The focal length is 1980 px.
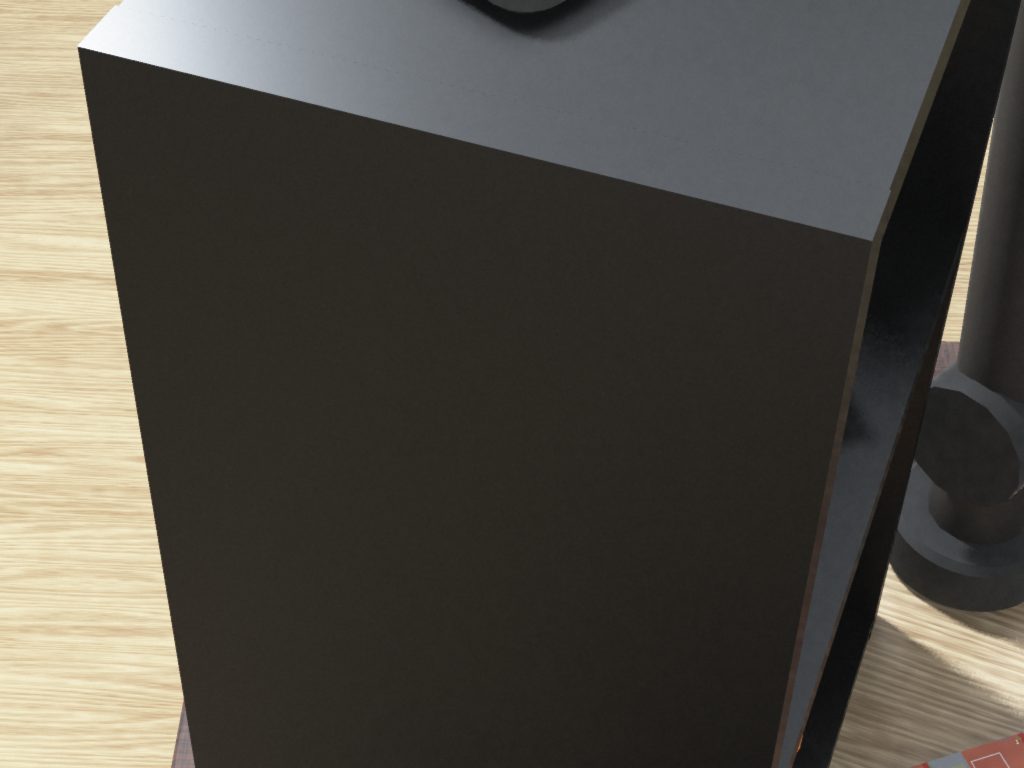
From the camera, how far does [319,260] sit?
0.469 metres

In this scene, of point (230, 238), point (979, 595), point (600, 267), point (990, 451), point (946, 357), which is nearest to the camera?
point (600, 267)

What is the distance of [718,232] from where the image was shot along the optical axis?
1.377 ft

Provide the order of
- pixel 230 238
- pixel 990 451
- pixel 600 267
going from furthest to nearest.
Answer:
1. pixel 990 451
2. pixel 230 238
3. pixel 600 267

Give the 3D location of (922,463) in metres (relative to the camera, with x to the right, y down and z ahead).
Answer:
(0.204, 0.040, 0.985)

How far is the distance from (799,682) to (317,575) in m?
0.181

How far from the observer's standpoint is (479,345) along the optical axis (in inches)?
18.45

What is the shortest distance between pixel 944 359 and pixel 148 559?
1.216m

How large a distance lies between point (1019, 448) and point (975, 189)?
0.173 m

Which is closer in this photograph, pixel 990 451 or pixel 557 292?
pixel 557 292

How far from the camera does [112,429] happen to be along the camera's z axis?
230.6 centimetres

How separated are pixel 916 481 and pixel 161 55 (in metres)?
0.672

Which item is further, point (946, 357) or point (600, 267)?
point (946, 357)

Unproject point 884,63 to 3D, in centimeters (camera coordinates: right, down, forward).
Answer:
(8.5, -7.3, 45.2)

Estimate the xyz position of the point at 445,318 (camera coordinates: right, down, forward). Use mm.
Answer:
(-16, -15, 467)

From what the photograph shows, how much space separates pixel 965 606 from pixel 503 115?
651mm

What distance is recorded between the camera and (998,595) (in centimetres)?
101.0

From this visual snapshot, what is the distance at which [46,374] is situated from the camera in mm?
2369

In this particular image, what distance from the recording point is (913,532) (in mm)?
1015

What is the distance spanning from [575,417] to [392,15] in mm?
104

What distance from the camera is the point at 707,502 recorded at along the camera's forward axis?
0.477 meters

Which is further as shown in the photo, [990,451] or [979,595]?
[979,595]

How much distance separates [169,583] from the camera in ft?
1.913
